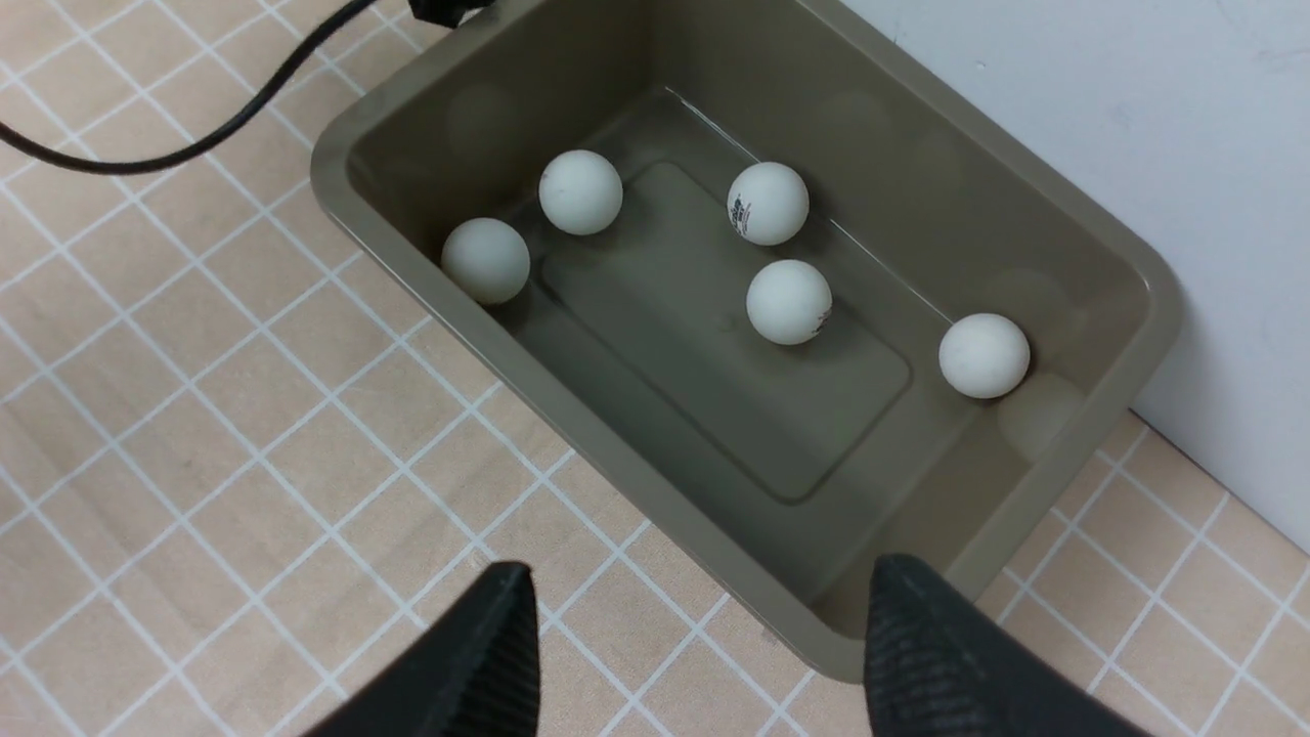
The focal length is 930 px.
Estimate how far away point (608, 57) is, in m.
0.480
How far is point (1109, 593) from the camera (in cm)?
42.9
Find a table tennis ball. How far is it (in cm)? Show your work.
Location: (789, 295)
Edges: (758, 332), (818, 272)
Size in pixels = sqrt((818 - 758)**2 + (332 - 272)**2) = 85 px
Actual size ~ 3.9 cm
Distance from the camera = focal length * actual size / size in pixels = 930 * 3.9 / 85 = 42.7 cm
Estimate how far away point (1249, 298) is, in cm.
37.5
